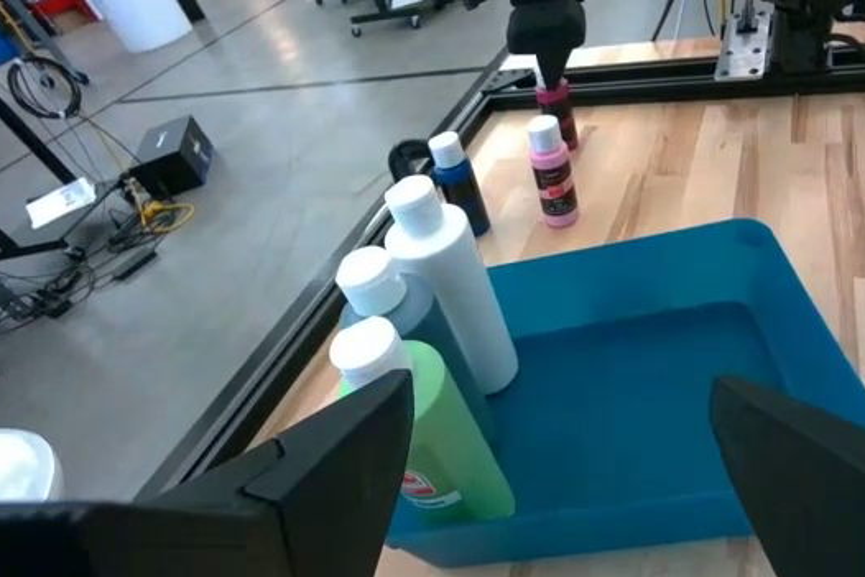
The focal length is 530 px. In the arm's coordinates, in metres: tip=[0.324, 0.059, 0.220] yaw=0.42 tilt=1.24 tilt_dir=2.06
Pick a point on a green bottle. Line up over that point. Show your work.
Green bottle: at (456, 487)
Spot straight below the gripper: below the image
Gap right in the image ~ -0.066 m
Gap up in the image ~ 0.067 m
Image right, in the arm's axes = (cos(yaw), sin(yaw)) = (cos(0.42), sin(0.42)) = (0.913, 0.408)
Image up, in the arm's axes = (-sin(yaw), cos(yaw)) = (-0.408, 0.913)
Move = gap right * image right + gap up * image up = -0.066 * (0.913, 0.408) + 0.067 * (-0.408, 0.913) = (-0.088, 0.034) m
Goal = tip + move = (0.324, 0.059) + (-0.088, 0.034) = (0.236, 0.093) m
Distance to move = sqrt((-0.088)**2 + 0.034**2) = 0.094 m
Already lined up (within 0.02 m)? 0.094 >= 0.02, so no
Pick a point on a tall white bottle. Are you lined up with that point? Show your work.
Tall white bottle: at (431, 244)
Spot straight below the gripper: below the image
Gap right in the image ~ -0.070 m
Gap up in the image ~ 0.172 m
Image right, in the arm's axes = (cos(yaw), sin(yaw)) = (cos(0.42), sin(0.42)) = (0.913, 0.408)
Image up, in the arm's axes = (-sin(yaw), cos(yaw)) = (-0.408, 0.913)
Move = gap right * image right + gap up * image up = -0.070 * (0.913, 0.408) + 0.172 * (-0.408, 0.913) = (-0.134, 0.128) m
Goal = tip + move = (0.324, 0.059) + (-0.134, 0.128) = (0.190, 0.187) m
Distance to move = sqrt((-0.134)**2 + 0.128**2) = 0.185 m
Lined up (within 0.02 m)? 0.185 >= 0.02, so no
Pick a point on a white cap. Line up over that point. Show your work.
White cap: at (369, 280)
Spot straight below the gripper: below the image
Gap right in the image ~ -0.087 m
Gap up in the image ~ 0.119 m
Image right, in the arm's axes = (cos(yaw), sin(yaw)) = (cos(0.42), sin(0.42)) = (0.913, 0.408)
Image up, in the arm's axes = (-sin(yaw), cos(yaw)) = (-0.408, 0.913)
Move = gap right * image right + gap up * image up = -0.087 * (0.913, 0.408) + 0.119 * (-0.408, 0.913) = (-0.128, 0.073) m
Goal = tip + move = (0.324, 0.059) + (-0.128, 0.073) = (0.196, 0.132) m
Distance to move = sqrt((-0.128)**2 + 0.073**2) = 0.147 m
Already lined up (within 0.02 m)? 0.147 >= 0.02, so no
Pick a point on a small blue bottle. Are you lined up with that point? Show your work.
Small blue bottle: at (453, 171)
Spot straight below the gripper: below the image
Gap right in the image ~ -0.092 m
Gap up in the image ~ 0.368 m
Image right, in the arm's axes = (cos(yaw), sin(yaw)) = (cos(0.42), sin(0.42)) = (0.913, 0.408)
Image up, in the arm's axes = (-sin(yaw), cos(yaw)) = (-0.408, 0.913)
Move = gap right * image right + gap up * image up = -0.092 * (0.913, 0.408) + 0.368 * (-0.408, 0.913) = (-0.234, 0.298) m
Goal = tip + move = (0.324, 0.059) + (-0.234, 0.298) = (0.090, 0.357) m
Distance to move = sqrt((-0.234)**2 + 0.298**2) = 0.379 m
Lined up (within 0.02 m)? 0.379 >= 0.02, so no
